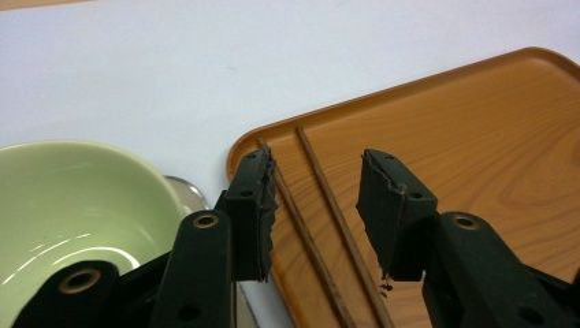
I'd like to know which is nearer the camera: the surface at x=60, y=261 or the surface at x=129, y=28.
the surface at x=60, y=261

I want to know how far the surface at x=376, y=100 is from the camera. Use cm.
about 24.8 cm

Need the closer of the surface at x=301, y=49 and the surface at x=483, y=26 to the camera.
the surface at x=301, y=49

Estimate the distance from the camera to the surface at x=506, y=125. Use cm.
about 25.5 cm

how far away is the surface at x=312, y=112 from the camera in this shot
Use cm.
about 22.7 cm

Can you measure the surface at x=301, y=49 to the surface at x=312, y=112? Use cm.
about 9.6 cm

